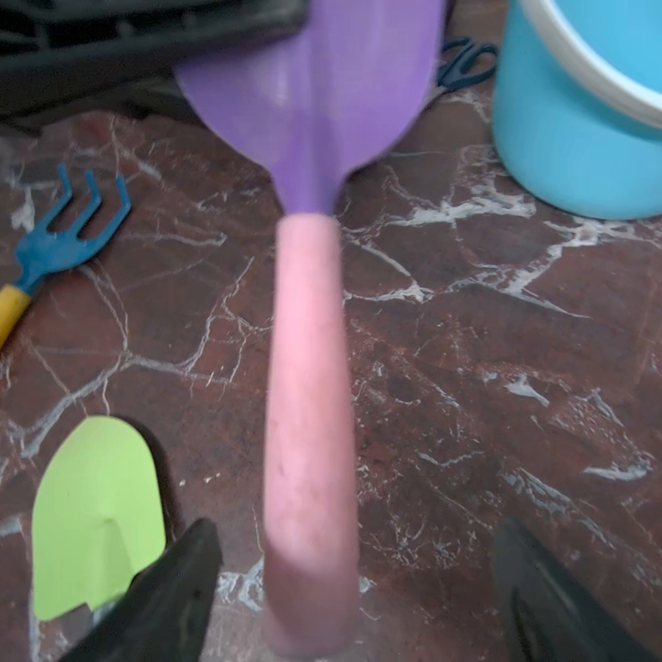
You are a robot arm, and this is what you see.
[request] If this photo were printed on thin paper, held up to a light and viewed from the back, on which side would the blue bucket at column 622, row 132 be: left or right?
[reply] left
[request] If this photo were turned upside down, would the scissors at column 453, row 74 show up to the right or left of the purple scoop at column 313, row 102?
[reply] left
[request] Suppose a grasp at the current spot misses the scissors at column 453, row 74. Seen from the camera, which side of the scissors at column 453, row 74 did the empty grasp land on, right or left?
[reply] left
